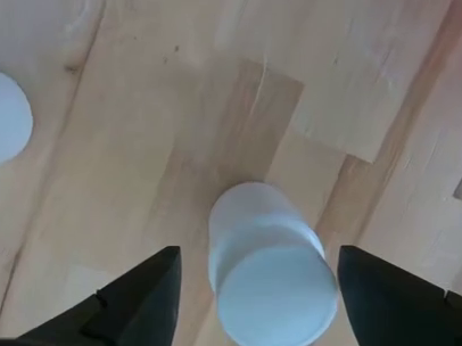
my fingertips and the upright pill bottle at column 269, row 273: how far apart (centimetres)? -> ~0.5 centimetres
